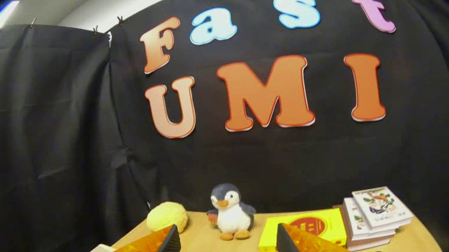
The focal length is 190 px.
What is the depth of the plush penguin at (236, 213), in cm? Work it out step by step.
True size ≈ 13.8 cm
Edge pixels: (214, 209), (253, 216)
Apparent size = √((253 - 214)² + (216 - 209)²) = 40 px
Distance = focal length × true size / apparent size = 190 × 13.8 / 40 = 65.5 cm
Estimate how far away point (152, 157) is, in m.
1.08
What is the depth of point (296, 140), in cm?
73.5
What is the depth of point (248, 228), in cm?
62.6
